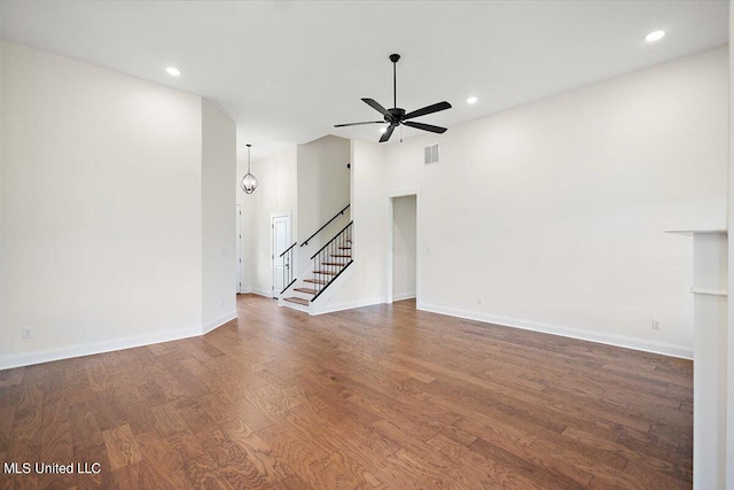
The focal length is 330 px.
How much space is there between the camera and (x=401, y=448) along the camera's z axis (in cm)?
223

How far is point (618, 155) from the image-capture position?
171 inches

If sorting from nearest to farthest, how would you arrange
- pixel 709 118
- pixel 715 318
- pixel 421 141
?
pixel 715 318 → pixel 709 118 → pixel 421 141

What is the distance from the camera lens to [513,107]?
537cm

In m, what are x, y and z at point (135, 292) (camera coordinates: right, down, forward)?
(-3.08, 0.63, 4.39)

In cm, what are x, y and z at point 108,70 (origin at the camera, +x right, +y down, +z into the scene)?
(-327, -221, 417)

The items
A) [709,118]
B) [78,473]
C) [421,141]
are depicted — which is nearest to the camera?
[78,473]

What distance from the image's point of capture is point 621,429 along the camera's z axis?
245 cm

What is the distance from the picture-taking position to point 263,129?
653 centimetres

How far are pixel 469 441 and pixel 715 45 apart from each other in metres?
4.94

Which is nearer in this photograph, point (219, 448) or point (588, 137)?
point (219, 448)

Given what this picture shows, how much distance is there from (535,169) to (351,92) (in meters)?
3.07

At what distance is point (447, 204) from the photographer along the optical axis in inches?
250

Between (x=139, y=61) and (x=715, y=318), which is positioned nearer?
(x=715, y=318)

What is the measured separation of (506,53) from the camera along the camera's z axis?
380 cm

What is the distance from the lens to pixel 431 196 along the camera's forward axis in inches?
260

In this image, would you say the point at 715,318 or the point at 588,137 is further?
the point at 588,137

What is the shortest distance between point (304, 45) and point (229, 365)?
3.68m

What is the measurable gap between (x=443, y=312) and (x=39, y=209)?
6.09 metres

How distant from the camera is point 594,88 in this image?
14.9 ft

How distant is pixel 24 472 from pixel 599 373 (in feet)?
15.6

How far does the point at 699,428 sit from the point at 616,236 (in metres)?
3.41

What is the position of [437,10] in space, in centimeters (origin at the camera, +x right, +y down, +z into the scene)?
(66, -220, 310)
